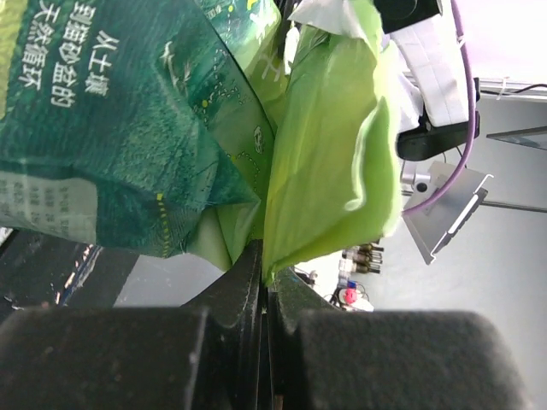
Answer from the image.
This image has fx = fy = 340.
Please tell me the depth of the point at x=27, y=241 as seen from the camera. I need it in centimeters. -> 21 centimeters
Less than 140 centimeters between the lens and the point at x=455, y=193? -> yep
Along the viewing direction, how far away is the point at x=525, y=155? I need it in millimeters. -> 2494 millimeters
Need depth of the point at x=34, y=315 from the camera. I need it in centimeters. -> 3 centimeters
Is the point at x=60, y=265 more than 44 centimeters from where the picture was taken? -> nope
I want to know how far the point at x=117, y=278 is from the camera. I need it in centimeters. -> 30 centimeters
